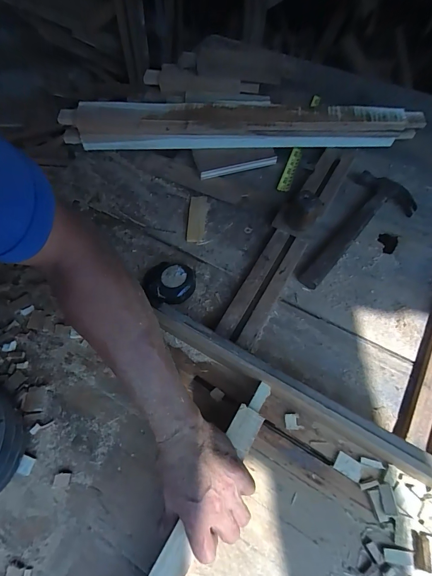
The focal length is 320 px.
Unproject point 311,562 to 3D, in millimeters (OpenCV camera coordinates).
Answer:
(106, 310, 378)

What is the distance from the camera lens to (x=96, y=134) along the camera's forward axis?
2.088 feet

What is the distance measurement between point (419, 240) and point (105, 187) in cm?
59.0

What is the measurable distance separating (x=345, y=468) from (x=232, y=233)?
0.387m

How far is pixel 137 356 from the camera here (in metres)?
0.329

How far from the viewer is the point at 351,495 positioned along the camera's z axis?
0.407m

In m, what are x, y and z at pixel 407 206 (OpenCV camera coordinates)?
(0.342, -0.148, 0.601)

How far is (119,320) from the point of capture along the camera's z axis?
0.319 metres

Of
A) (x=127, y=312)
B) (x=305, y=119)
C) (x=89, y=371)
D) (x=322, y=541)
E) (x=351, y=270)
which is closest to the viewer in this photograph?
(x=127, y=312)

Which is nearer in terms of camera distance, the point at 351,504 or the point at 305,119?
the point at 351,504

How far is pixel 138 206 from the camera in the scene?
24.00 inches

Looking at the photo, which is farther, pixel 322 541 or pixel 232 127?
pixel 232 127

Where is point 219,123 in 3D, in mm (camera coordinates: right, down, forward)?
(4, -315, 616)

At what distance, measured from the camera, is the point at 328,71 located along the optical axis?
2.585ft

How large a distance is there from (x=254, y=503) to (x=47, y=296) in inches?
16.84

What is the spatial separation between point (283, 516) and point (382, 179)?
0.565 m

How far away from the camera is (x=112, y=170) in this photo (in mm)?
659

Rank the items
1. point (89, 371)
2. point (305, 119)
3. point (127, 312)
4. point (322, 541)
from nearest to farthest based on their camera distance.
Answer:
1. point (127, 312)
2. point (322, 541)
3. point (89, 371)
4. point (305, 119)

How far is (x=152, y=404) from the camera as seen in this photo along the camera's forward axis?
1.105ft

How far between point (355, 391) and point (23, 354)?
1.598ft

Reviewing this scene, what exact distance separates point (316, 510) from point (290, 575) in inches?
2.82

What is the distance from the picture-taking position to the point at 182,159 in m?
0.663
